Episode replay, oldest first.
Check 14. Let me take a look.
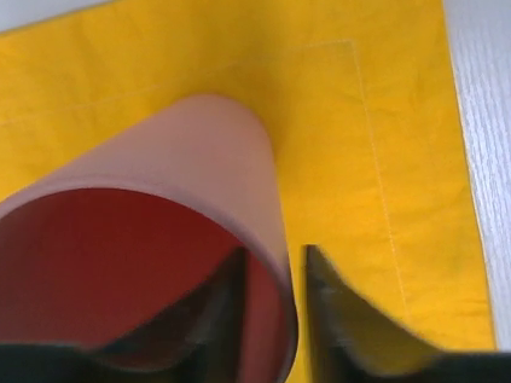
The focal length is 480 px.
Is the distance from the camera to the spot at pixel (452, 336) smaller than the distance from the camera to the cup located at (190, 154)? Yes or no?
No.
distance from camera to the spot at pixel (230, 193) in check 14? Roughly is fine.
The distance from the camera to the spot at pixel (230, 193) in check 14 comes out to 13cm.
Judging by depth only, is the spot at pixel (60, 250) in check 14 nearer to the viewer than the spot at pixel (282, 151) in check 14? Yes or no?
Yes.
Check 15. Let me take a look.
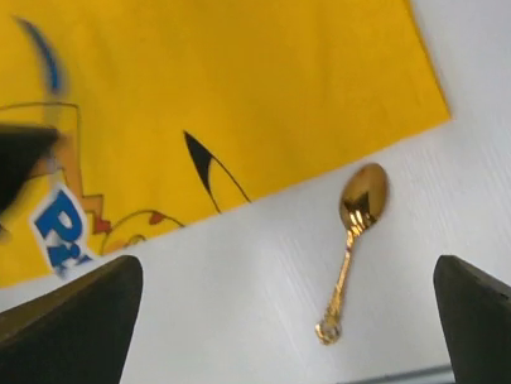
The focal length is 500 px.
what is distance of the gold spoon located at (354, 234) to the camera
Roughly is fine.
From where the picture was taken, the gold spoon located at (354, 234) is about 39cm away.
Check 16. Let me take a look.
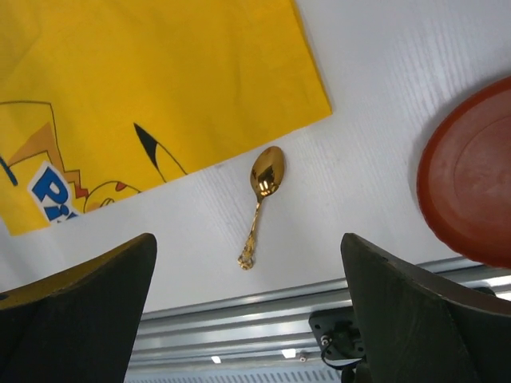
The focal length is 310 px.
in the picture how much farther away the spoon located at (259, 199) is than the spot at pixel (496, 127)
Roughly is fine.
The additional distance from the camera to the spoon located at (259, 199), beyond the spot at pixel (496, 127), is 9cm.
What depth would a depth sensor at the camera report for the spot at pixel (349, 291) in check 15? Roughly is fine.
The distance from the camera to the spot at pixel (349, 291) in check 15 comes out to 41cm.
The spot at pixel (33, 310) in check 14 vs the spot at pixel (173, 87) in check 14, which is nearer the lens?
Checking the spot at pixel (33, 310) in check 14 against the spot at pixel (173, 87) in check 14, the one with less depth is the spot at pixel (33, 310) in check 14.
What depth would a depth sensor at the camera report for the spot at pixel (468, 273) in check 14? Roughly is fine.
Measured from the camera, the spot at pixel (468, 273) in check 14 is 24cm away.
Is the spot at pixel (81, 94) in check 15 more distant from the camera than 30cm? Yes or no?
Yes.
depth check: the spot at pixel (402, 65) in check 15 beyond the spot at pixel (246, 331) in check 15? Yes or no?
No.
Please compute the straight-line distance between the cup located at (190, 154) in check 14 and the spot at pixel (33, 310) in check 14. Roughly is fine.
The cup located at (190, 154) in check 14 and the spot at pixel (33, 310) in check 14 sit about 7cm from each other.
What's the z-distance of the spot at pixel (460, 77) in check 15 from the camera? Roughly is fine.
From where the picture was taken, the spot at pixel (460, 77) in check 15 is about 33cm away.
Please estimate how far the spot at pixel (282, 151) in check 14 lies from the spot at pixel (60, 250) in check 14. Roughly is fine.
The distance separating the spot at pixel (282, 151) in check 14 and the spot at pixel (60, 250) in check 14 is roughly 11cm.
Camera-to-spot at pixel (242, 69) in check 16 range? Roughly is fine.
The distance between the lens and the spot at pixel (242, 69) in check 16 is 31cm.
